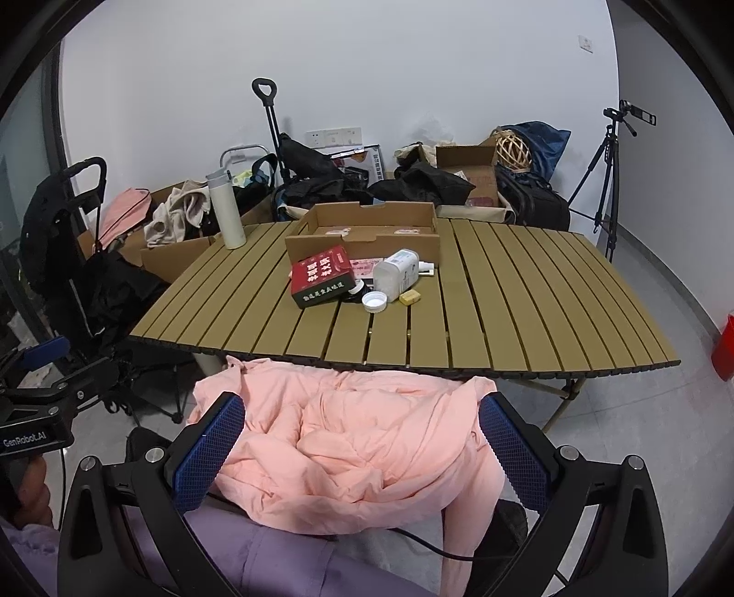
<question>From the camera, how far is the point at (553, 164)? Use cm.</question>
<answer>83.8 centimeters</answer>
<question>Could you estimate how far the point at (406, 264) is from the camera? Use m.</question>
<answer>0.448 meters</answer>
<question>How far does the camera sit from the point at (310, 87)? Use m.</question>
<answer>0.927 meters</answer>
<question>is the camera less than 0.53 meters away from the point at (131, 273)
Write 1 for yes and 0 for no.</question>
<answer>0</answer>
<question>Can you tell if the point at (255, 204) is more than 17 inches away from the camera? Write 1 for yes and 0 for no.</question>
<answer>1</answer>
